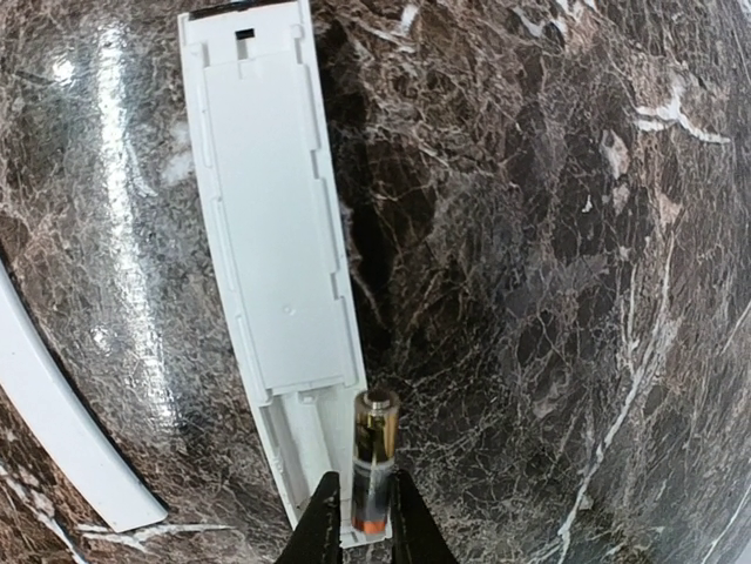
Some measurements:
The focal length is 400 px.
- To move the view from the battery near (x=377, y=405) over to the white strip near (x=32, y=381), should the camera pan right or left?
- left
- Suppose the white strip near (x=32, y=381) gets nudged to the right in the picture; would it end up more centred?
- yes
